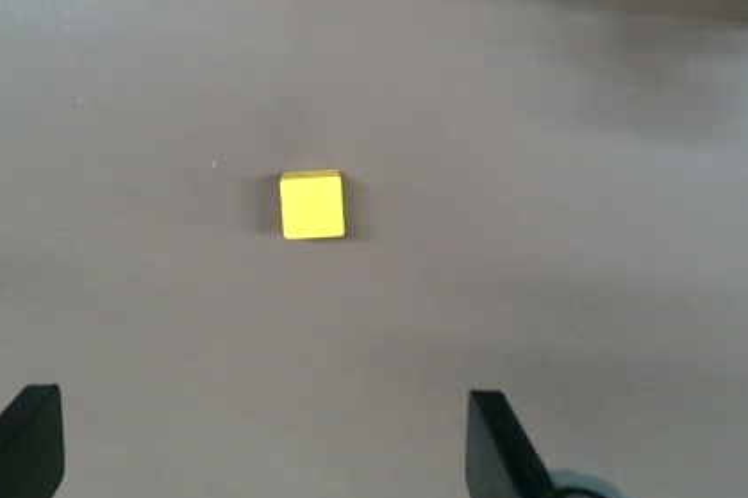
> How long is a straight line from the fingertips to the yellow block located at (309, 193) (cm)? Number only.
40.0
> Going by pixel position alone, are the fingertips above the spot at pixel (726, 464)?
yes
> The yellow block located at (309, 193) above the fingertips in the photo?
yes
